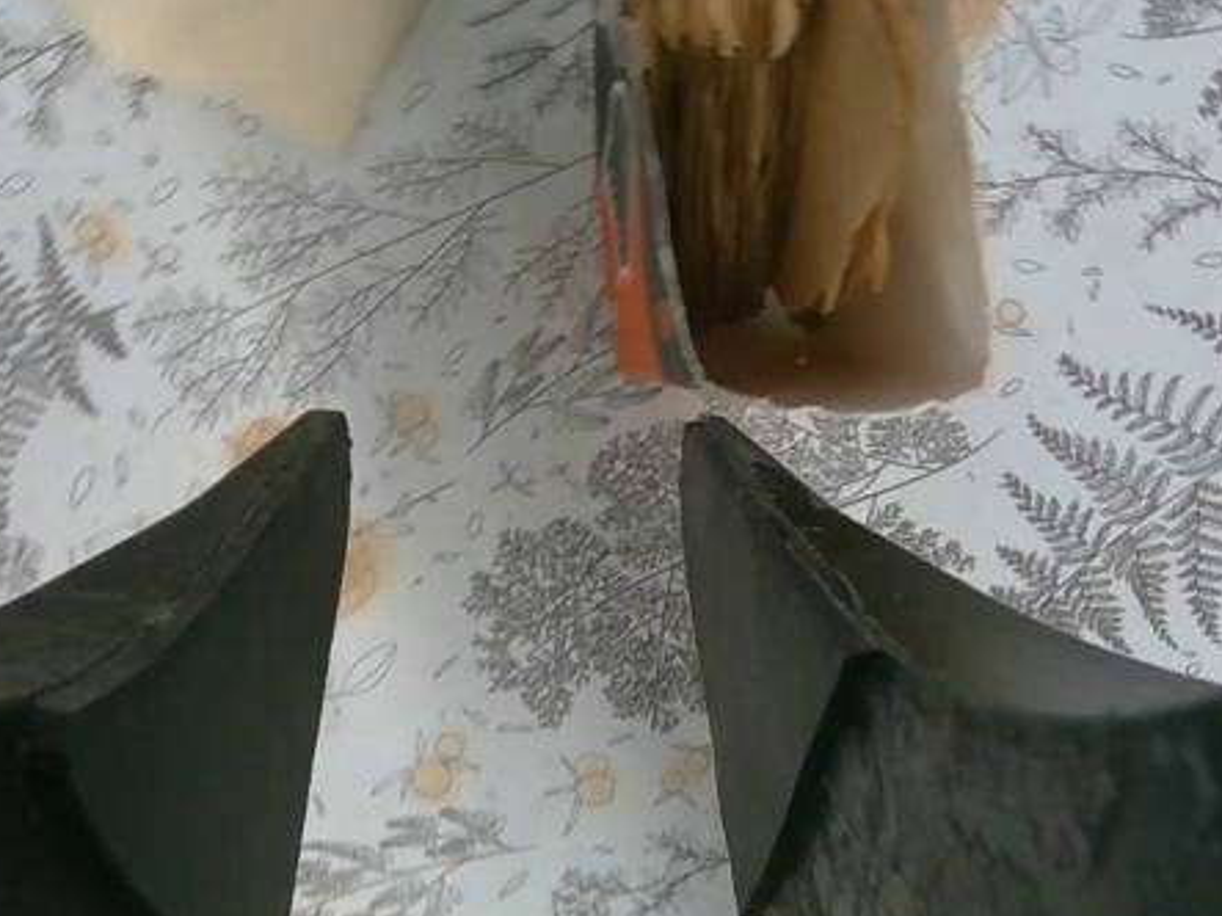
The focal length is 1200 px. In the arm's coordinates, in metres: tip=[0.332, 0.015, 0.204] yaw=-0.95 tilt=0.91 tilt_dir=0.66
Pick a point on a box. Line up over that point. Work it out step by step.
Box: pixel (892, 351)
Spot straight below the gripper: (553, 387)
Offset right in the image ≈ 0.066 m
Offset up in the image ≈ 0.011 m
Image right, in the arm's axes = (cos(yaw), sin(yaw)) = (cos(-0.95), sin(-0.95)) = (0.582, -0.813)
Image up, in the arm's axes = (-sin(yaw), cos(yaw)) = (0.813, 0.582)
Move = offset right · image right + offset up · image up = 0.066 · (0.582, -0.813) + 0.011 · (0.813, 0.582) = (0.047, -0.047) m
Target = tip + move = (0.332, 0.015) + (0.047, -0.047) = (0.379, -0.032) m
Distance to move = √(0.047² + (-0.047)²) = 0.066 m
Already lined up (within 0.02 m)? 0.066 ≥ 0.02, so no
